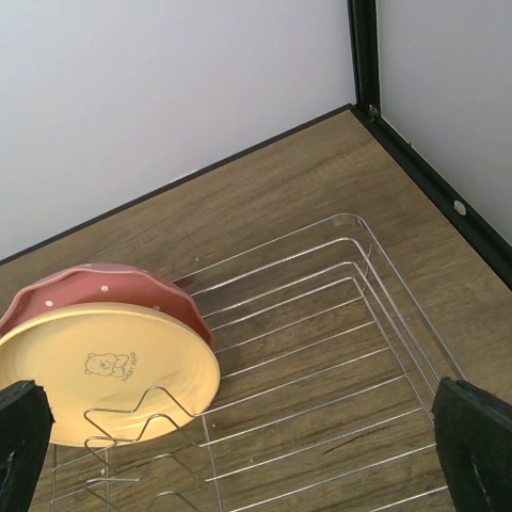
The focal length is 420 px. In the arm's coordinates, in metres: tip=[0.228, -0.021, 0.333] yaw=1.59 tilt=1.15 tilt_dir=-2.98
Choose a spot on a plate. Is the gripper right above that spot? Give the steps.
Plate: pixel (97, 354)
Where the gripper would land: below the image
Offset right in the image ≈ -0.190 m
Offset up in the image ≈ 0.131 m
Image right, in the arm's axes = (cos(yaw), sin(yaw)) = (cos(1.59), sin(1.59)) = (-0.019, 1.000)
Image up, in the arm's axes = (-sin(yaw), cos(yaw)) = (-1.000, -0.019)
Move = offset right × image right + offset up × image up = -0.190 × (-0.019, 1.000) + 0.131 × (-1.000, -0.019) = (-0.127, -0.192) m
New position = tip + move = (0.228, -0.021) + (-0.127, -0.192) = (0.101, -0.213) m
Distance to move = √((-0.127)² + (-0.192)²) = 0.230 m
Lined up (within 0.02 m)? 0.230 ≥ 0.02, so no
